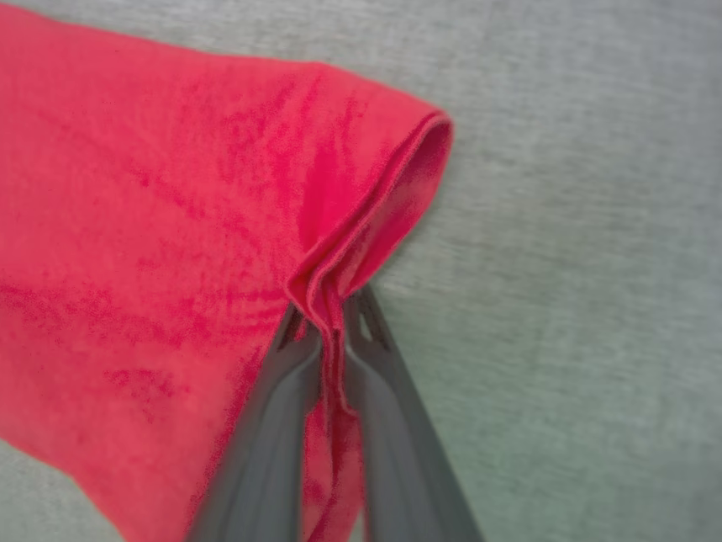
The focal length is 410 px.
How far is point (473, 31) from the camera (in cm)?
9.9
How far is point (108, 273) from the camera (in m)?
0.114
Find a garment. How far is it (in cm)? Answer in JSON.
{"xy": [81, 192], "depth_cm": 11.3}
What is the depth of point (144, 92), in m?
0.108
